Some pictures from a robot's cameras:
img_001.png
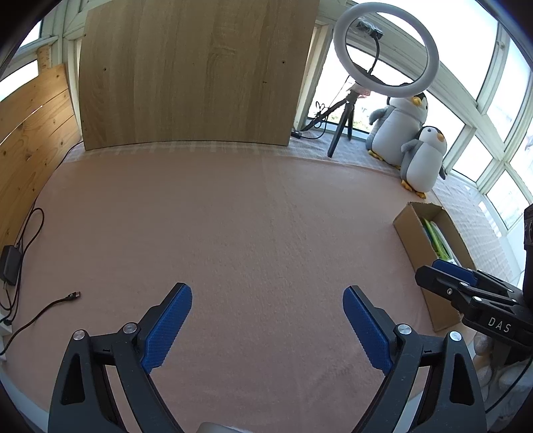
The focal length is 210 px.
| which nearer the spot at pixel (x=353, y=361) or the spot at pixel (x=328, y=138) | The spot at pixel (x=353, y=361). |
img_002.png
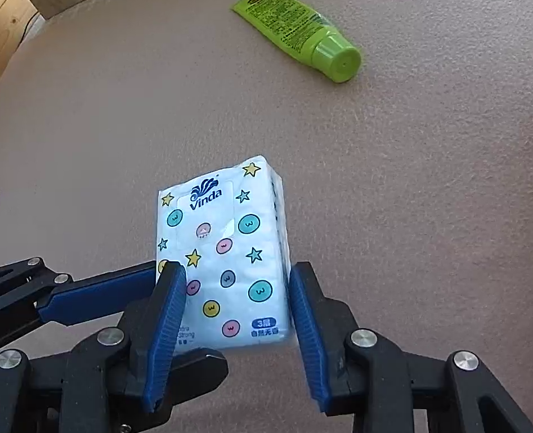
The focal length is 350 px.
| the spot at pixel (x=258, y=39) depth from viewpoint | 25.8 centimeters. |
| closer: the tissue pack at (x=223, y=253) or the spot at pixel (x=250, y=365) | The tissue pack at (x=223, y=253). |
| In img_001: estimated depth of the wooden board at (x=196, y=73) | 32.0 centimeters. |
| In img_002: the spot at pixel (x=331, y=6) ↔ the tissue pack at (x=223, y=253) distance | 22.7 centimeters. |
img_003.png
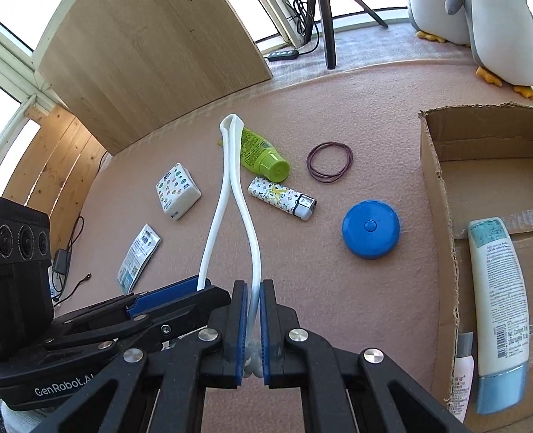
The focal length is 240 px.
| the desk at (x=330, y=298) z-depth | 18.6 centimeters. |
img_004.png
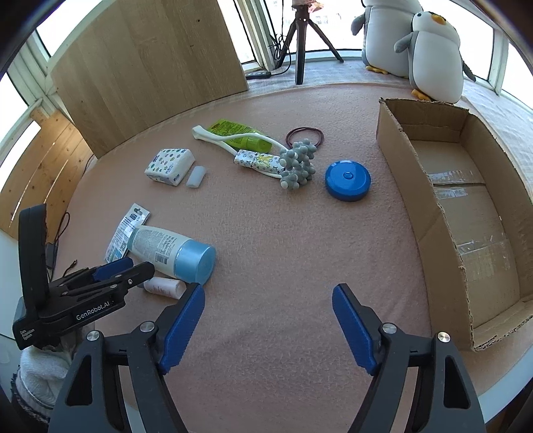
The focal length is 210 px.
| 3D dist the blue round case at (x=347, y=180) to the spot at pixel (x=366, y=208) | 3.5 centimeters. |
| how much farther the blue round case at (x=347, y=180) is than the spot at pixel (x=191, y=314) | 10.2 centimeters. |
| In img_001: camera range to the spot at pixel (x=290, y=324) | 22.7 centimeters. |
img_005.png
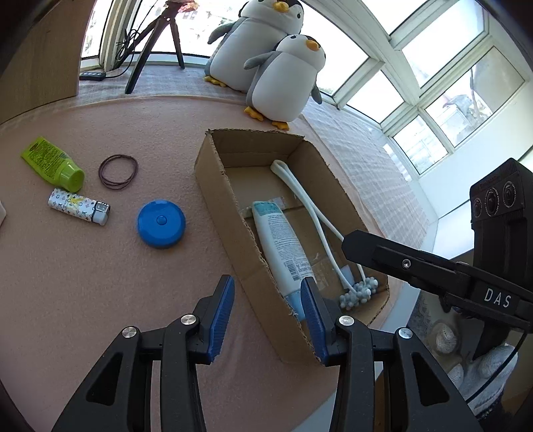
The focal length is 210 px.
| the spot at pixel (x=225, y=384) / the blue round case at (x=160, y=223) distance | 16.4 centimeters. |
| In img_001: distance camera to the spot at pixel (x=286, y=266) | 27.7 centimeters. |
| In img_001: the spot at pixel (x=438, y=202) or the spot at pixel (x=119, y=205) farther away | The spot at pixel (x=438, y=202). |
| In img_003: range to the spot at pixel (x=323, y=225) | 21.8 centimeters. |
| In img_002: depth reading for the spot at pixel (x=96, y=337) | 7.7 centimeters. |
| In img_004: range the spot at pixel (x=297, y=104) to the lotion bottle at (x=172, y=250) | 29.7 centimeters. |
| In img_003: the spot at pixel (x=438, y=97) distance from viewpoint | 21.2 centimeters. |
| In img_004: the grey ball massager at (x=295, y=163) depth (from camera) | 18.3 centimeters. |
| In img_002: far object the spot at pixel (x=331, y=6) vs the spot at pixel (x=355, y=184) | The spot at pixel (x=331, y=6). |
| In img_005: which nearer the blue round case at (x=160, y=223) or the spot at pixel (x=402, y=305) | The blue round case at (x=160, y=223). |
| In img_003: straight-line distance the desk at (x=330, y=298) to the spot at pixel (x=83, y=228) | 62.8 centimeters. |
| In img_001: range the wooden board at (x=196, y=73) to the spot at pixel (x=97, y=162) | 29.9 centimeters. |
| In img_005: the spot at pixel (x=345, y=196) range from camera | 27.0 centimeters. |
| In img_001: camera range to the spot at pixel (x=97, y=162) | 33.6 centimeters. |
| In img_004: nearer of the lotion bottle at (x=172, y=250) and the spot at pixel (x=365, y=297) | The spot at pixel (x=365, y=297). |
